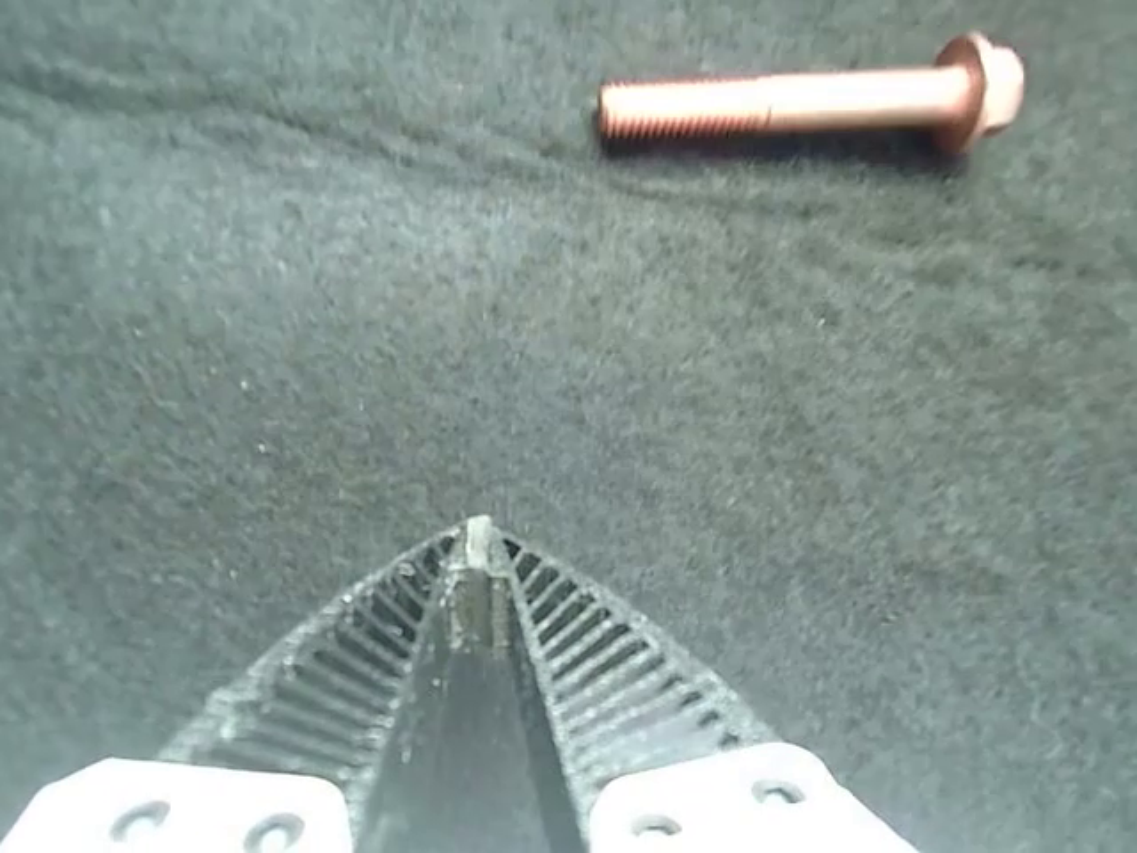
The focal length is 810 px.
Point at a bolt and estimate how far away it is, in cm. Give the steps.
Location: (809, 100)
Opposite edges: (600, 145), (1024, 86)
Size in pixels = √((1024 - 600)² + (145 - 86)²) = 428 px
True size ≈ 8.3 cm
Distance = focal length × true size / size in pixels = 810 × 8.3 / 428 = 15.7 cm
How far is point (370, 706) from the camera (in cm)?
9.1
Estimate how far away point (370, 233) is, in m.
0.151
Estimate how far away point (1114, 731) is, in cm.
15.3
